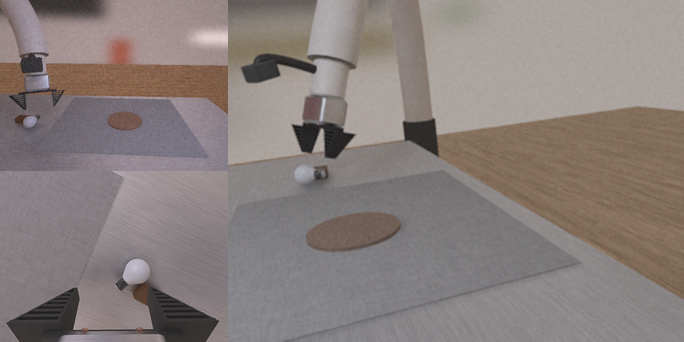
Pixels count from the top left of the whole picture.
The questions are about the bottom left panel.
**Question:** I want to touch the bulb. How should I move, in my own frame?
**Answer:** right by 2.4 centimeters, up by 0.7 centimeters, forward by 2.2 centimeters

